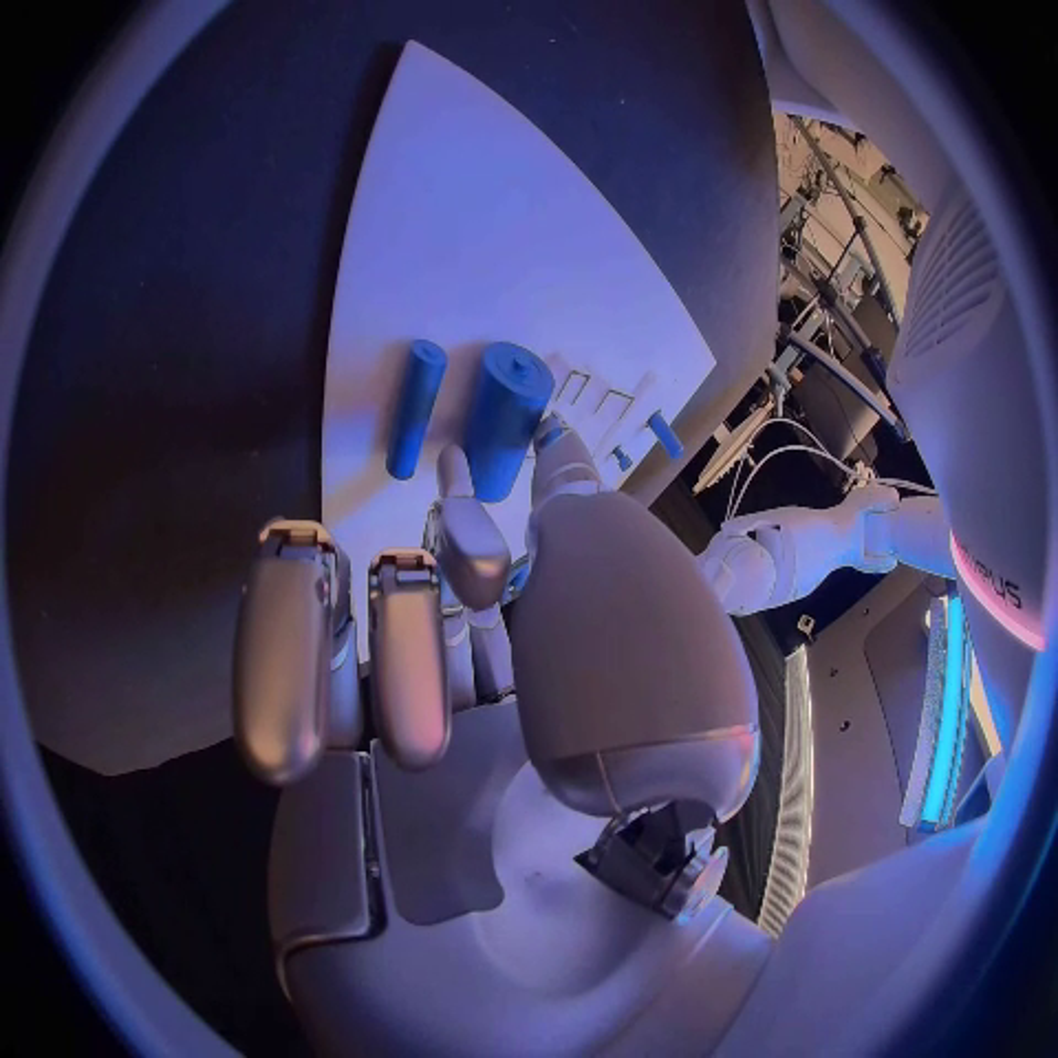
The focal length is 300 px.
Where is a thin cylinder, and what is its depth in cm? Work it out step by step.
Location: (415, 406)
Edges: (393, 478), (432, 344)
Apparent size = √((432 − 393)² + (478 − 344)²) = 140 px
True size ≈ 5.0 cm
Depth = focal length × true size / apparent size = 300 × 5.0 / 140 = 10.7 cm
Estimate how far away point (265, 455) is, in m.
0.090
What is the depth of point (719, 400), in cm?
44.7
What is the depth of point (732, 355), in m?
0.326
